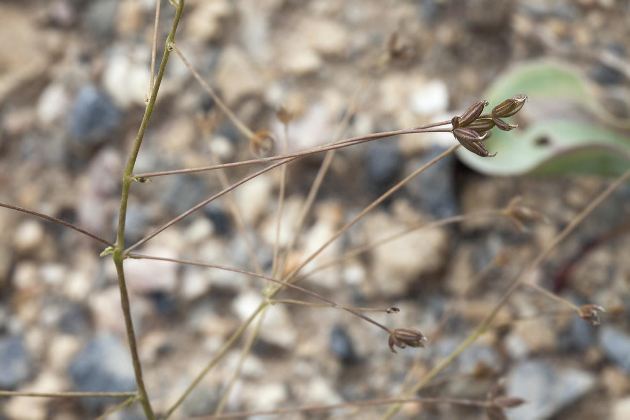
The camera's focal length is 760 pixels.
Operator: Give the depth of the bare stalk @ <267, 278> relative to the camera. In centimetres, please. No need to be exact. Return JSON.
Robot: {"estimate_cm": 7}
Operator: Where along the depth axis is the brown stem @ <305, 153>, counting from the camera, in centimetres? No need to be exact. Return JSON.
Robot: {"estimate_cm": 6}
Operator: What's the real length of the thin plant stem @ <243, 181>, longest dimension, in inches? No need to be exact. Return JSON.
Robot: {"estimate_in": 1}
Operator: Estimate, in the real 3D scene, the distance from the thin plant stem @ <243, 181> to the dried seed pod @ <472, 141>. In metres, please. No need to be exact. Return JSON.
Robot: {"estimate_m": 0.02}
